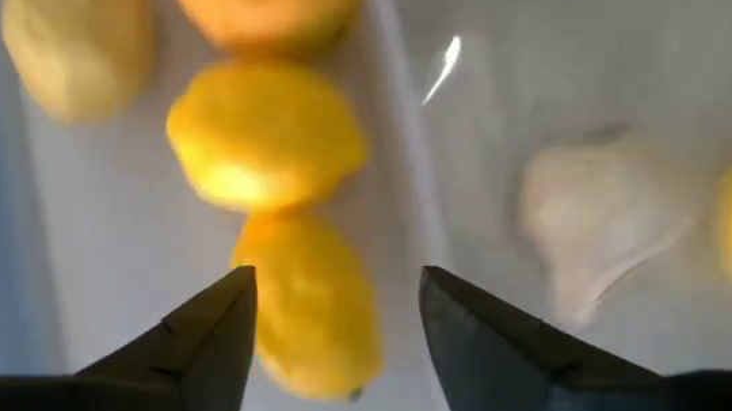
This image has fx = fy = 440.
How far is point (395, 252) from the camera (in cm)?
17.5
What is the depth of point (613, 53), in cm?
15.8
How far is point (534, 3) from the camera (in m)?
0.164
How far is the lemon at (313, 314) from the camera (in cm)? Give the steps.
True size ~ 6.0 cm
Opposite edges: (285, 215), (337, 399)
Size in the image = sqrt((337 - 285)**2 + (399 - 215)**2) = 191 px
Distance from the camera = focal length * true size / size in the image = 440 * 6.0 / 191 = 13.8 cm
